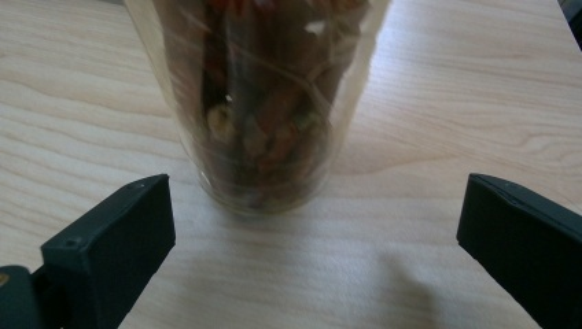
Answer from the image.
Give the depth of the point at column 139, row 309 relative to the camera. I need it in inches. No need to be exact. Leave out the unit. 4
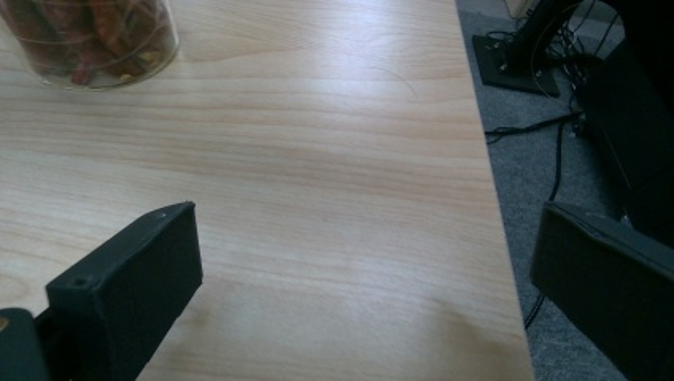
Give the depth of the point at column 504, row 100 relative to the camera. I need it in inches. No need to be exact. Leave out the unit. 48
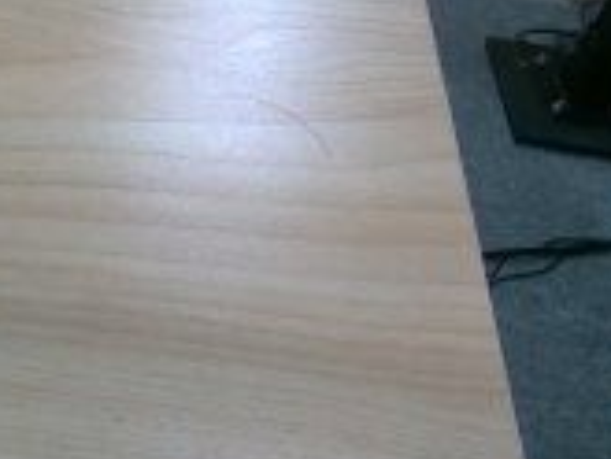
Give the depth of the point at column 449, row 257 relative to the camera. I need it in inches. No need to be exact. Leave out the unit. 7
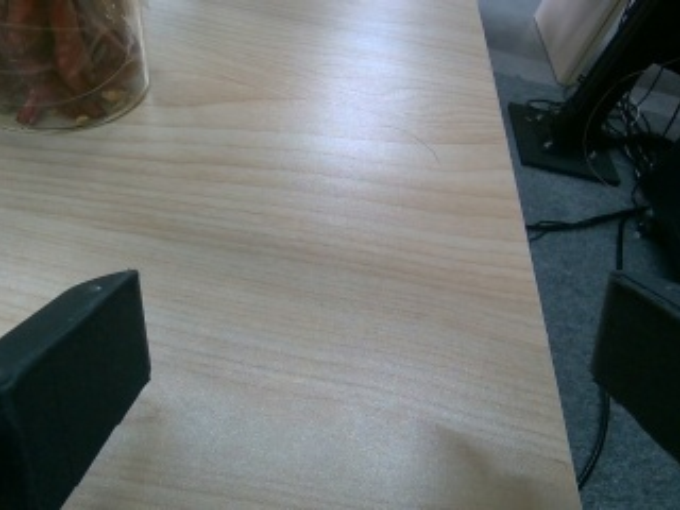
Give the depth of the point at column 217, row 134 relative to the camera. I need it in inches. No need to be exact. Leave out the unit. 7
